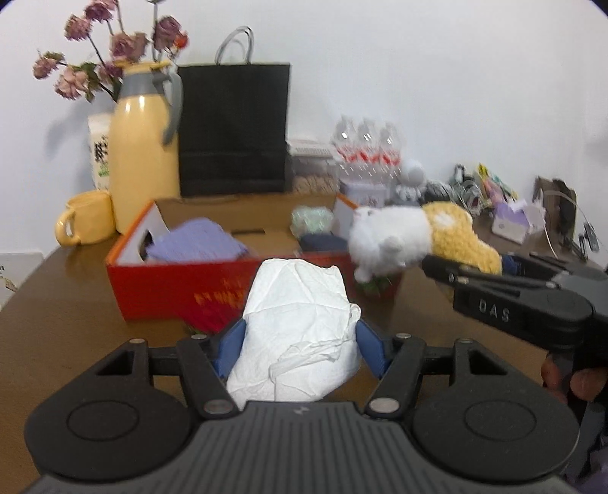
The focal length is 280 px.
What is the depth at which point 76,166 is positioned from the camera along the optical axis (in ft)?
1.919

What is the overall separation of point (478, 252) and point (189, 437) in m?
0.222

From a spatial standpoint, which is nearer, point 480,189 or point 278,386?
point 278,386

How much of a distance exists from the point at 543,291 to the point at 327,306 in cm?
12.9

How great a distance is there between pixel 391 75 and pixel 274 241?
23.02 inches

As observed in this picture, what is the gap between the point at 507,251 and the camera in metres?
0.529

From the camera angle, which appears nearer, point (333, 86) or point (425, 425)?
point (425, 425)

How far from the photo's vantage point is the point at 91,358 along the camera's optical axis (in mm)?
205

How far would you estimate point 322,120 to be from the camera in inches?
26.85

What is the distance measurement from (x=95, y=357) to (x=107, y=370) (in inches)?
8.05

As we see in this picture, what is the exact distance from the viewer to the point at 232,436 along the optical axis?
1.91 inches

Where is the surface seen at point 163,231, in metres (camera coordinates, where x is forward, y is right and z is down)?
(0.428, -0.228, -0.037)

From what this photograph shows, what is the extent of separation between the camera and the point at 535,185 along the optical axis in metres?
0.883

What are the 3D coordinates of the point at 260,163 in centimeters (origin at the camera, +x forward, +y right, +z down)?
(59.2, -9.1, -19.6)

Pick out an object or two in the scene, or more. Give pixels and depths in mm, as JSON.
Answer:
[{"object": "crumpled white tissue", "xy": [296, 327], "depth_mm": 143}, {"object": "red cardboard box", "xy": [182, 293], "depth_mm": 260}, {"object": "black paper bag", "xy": [232, 129], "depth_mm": 554}, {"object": "purple cloth", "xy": [198, 243], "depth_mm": 344}, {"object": "yellow thermos", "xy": [144, 167], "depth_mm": 416}, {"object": "yellow mug", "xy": [86, 224], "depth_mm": 400}]

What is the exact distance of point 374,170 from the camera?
0.709 metres

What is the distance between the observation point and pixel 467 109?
72.1 centimetres

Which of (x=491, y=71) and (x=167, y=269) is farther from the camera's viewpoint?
(x=491, y=71)
